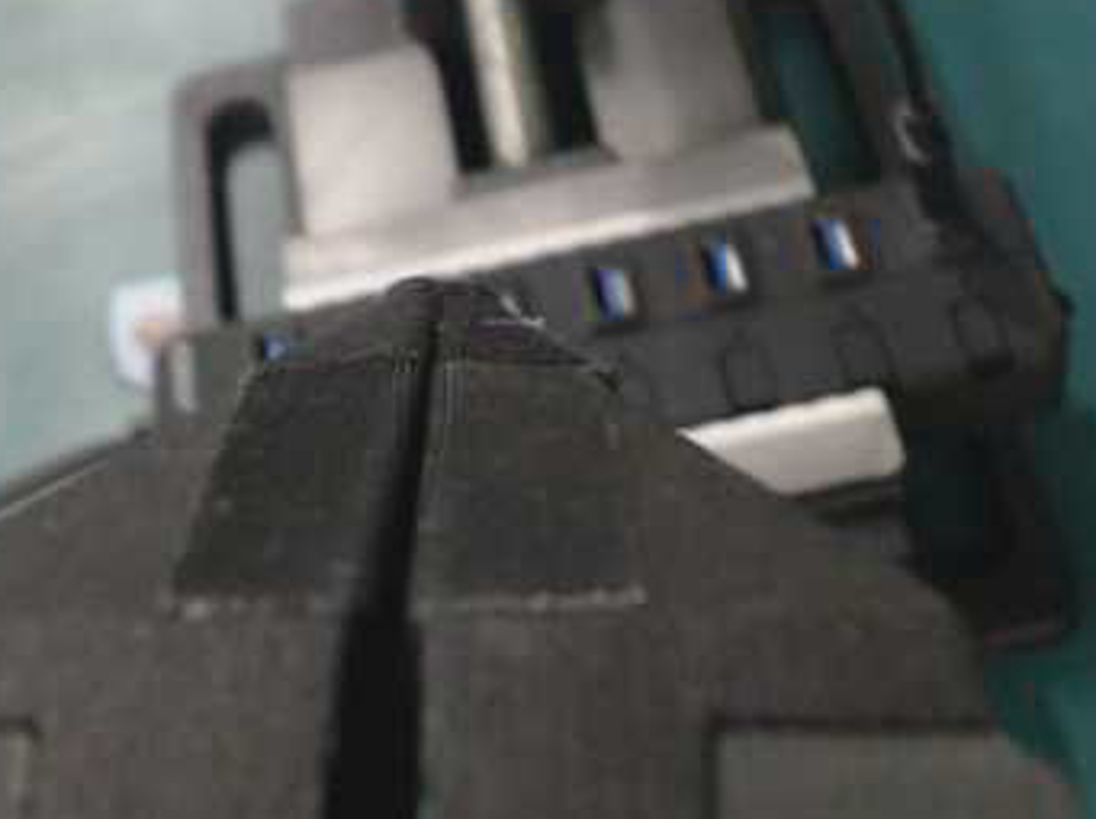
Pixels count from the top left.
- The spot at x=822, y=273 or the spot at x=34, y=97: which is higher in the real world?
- The spot at x=822, y=273
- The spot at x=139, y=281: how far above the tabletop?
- 0.0 in
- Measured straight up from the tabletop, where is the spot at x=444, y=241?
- 2.1 in
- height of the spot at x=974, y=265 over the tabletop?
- 2.1 in
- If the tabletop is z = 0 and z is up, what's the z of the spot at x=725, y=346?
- 2.2 in
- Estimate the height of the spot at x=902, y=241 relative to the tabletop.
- 2.1 in
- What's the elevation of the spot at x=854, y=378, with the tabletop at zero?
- 2.2 in
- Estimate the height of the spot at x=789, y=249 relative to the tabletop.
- 2.2 in
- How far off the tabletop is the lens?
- 14.1 in
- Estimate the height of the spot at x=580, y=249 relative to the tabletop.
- 2.2 in
